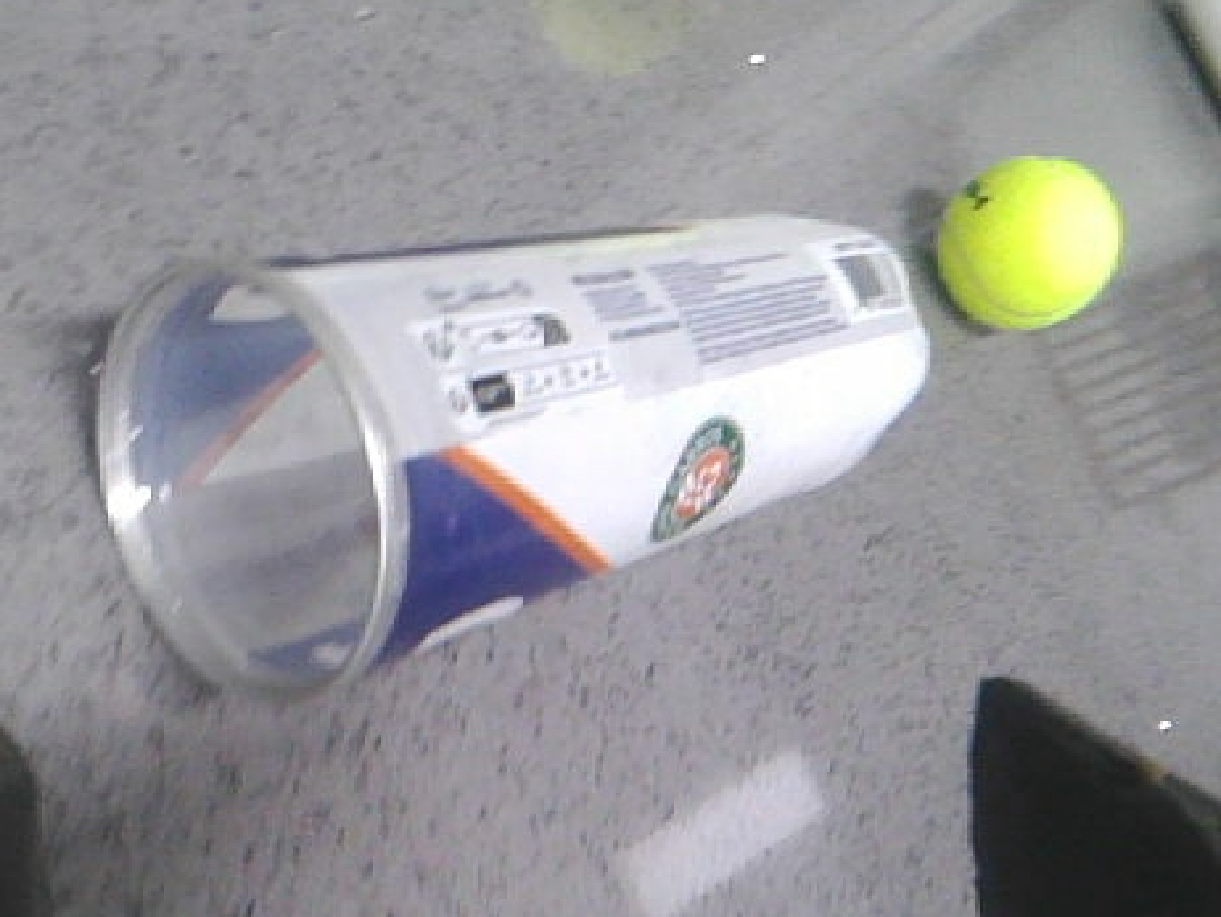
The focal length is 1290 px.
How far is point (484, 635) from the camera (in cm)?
29.3
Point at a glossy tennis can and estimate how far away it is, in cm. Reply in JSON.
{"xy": [363, 453], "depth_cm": 19.4}
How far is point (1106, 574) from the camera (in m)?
0.528
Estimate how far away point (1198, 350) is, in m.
0.727
